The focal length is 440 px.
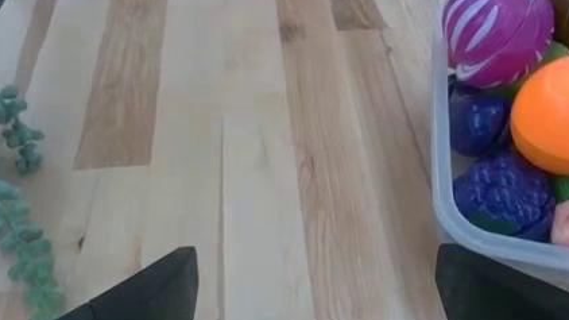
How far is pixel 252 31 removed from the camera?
0.338m

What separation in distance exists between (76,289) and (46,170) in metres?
0.082

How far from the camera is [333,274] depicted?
0.730 ft

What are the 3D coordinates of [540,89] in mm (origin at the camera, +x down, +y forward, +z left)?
(-30, 194, -112)

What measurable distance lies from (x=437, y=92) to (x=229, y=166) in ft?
0.402

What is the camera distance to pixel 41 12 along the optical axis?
350mm

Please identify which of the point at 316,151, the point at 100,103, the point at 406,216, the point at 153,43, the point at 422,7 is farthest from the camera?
the point at 422,7

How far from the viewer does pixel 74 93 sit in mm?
297

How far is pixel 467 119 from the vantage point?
23.1 centimetres

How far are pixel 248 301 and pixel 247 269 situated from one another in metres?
0.017

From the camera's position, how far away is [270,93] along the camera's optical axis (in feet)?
0.981

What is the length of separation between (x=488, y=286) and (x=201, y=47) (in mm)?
283

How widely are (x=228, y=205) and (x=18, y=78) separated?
185 millimetres

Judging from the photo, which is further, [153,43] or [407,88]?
[153,43]

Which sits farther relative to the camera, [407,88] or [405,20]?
[405,20]

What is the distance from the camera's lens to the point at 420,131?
28.1 centimetres

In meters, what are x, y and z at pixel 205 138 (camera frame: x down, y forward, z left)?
(-0.013, 0.275, 0.049)

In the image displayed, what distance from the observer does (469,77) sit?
226mm

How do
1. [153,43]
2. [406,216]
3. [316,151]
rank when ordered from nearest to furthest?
1. [406,216]
2. [316,151]
3. [153,43]

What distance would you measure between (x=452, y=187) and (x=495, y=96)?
0.181 feet

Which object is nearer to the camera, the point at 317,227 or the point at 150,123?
the point at 317,227

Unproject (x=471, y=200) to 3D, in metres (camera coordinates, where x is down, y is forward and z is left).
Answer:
(0.019, 0.202, -0.086)

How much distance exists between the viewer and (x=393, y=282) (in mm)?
221
